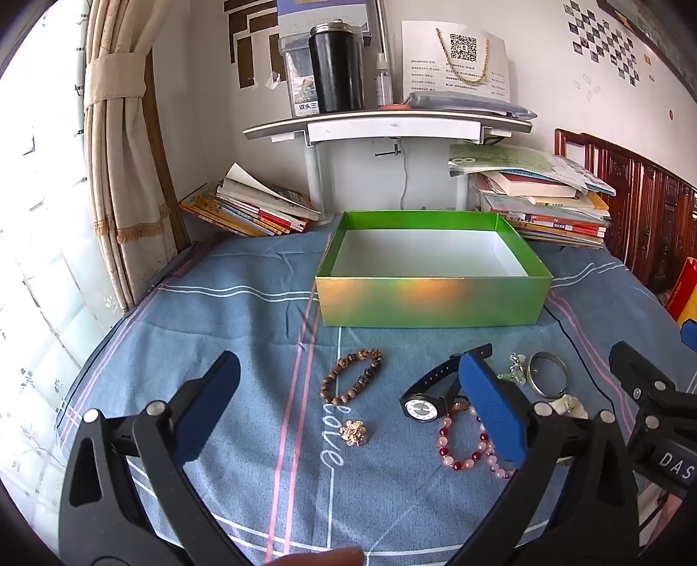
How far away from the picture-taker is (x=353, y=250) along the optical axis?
0.462 meters

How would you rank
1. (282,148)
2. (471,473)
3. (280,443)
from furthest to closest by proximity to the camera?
(282,148) → (280,443) → (471,473)

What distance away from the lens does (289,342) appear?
1.006 ft

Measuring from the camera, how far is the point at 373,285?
10.93 inches

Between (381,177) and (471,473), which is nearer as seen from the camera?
(471,473)

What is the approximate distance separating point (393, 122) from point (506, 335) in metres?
0.307

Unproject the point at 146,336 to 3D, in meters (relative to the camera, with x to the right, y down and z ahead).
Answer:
(-0.310, 0.093, 0.319)

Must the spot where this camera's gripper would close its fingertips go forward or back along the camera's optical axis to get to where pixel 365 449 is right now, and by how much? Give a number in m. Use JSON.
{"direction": "forward", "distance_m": 0.059}

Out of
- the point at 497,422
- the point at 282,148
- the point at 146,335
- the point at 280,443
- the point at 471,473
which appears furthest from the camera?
the point at 282,148

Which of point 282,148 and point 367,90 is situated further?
point 282,148

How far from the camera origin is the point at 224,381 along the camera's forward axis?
0.089 meters

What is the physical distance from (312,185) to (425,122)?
1.081ft

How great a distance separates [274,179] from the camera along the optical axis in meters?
0.645

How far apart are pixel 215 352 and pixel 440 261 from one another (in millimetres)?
356

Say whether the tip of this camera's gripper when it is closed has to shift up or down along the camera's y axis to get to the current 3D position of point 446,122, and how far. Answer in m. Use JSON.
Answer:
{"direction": "up", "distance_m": 0.245}

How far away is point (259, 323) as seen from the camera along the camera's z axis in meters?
0.332

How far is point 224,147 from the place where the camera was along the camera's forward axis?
0.598 meters

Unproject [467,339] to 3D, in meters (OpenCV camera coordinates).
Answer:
(0.137, 0.073, 0.281)

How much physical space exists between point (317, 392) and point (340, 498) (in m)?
0.110

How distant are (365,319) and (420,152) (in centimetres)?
47.6

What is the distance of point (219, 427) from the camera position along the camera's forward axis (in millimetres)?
209

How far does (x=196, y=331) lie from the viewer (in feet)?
1.081

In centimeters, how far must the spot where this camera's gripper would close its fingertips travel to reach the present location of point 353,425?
11.5

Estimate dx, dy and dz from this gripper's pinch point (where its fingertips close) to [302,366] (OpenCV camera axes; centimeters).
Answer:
(-4.8, 6.2, 14.4)

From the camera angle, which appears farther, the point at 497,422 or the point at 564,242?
the point at 564,242

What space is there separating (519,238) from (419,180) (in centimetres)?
36.0

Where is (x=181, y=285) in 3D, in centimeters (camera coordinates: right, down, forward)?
(-31.6, 1.8, 43.7)
